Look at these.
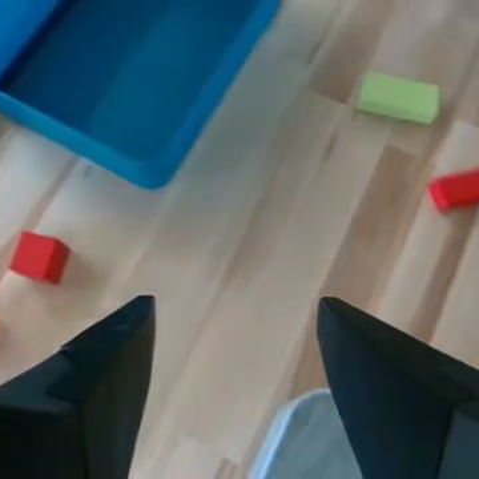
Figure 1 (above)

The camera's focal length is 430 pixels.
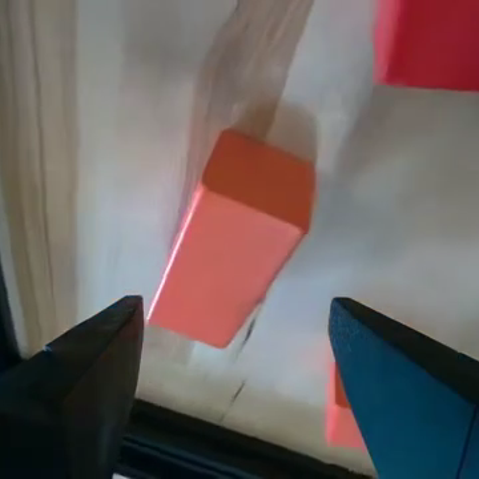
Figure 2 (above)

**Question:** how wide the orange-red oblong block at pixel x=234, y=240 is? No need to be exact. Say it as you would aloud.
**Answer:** three centimetres

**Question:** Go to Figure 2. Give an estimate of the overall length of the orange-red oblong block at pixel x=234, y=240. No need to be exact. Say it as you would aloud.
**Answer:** seven centimetres

